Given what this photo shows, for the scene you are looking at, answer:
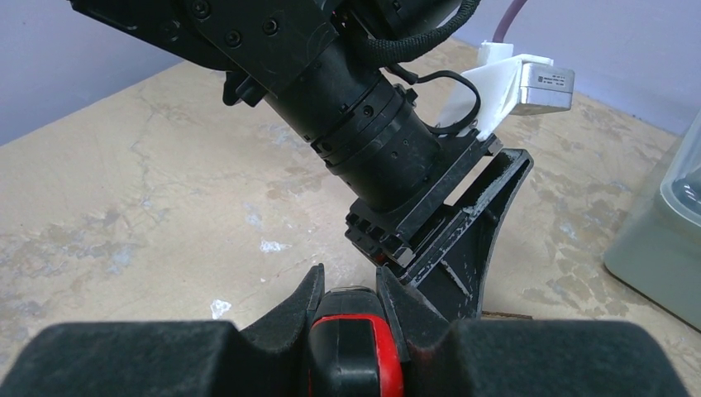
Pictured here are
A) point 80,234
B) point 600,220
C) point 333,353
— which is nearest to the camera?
point 333,353

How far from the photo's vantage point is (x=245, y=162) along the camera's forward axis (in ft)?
1.311

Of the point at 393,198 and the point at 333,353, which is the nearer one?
the point at 333,353

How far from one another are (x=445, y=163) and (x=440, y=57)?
413 mm

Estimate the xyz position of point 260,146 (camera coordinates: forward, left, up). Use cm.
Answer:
(41.5, 11.1, 6.5)

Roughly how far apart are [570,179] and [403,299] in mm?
383

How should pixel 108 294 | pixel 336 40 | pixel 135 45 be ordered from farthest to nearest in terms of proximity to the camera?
1. pixel 135 45
2. pixel 108 294
3. pixel 336 40

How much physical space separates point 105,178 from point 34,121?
152 mm

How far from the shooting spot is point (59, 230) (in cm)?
33.9

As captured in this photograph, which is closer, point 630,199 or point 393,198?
point 393,198

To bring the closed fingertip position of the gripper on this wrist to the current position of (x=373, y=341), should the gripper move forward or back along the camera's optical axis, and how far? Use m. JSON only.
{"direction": "back", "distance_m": 0.072}

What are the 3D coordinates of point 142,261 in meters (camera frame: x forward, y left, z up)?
(0.323, 0.195, -0.053)

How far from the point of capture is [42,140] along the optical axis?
408mm

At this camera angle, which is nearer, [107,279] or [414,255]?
[414,255]

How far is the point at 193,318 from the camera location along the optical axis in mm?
295

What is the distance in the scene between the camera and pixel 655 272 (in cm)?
29.1

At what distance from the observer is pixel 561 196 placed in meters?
0.388

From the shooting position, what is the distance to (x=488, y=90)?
0.205 m

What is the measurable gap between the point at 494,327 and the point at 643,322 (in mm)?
371

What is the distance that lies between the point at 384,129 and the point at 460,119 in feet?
0.217

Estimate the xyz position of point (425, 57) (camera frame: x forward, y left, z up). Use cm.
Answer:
(54.1, -10.3, 22.1)

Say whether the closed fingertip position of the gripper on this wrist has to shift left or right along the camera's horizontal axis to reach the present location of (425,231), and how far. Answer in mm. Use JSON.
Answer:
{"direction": "right", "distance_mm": 38}

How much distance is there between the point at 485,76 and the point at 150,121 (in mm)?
399

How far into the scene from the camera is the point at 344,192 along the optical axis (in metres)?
0.380

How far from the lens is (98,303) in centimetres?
29.9

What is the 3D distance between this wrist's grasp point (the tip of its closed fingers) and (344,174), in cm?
6.3

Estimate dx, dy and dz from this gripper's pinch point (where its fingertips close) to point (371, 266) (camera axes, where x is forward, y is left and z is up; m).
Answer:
(0.182, -0.015, -0.032)
